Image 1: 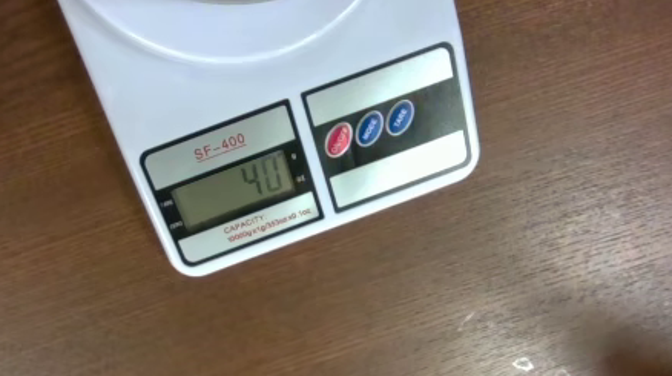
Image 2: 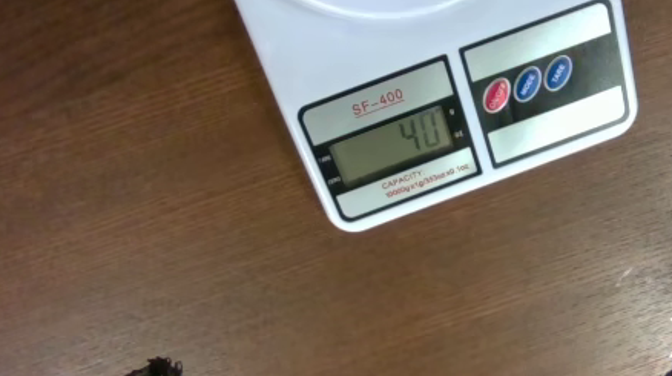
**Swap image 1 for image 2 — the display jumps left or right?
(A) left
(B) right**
B

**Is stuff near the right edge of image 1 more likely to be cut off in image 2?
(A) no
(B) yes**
B

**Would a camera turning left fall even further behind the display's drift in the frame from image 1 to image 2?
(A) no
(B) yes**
B

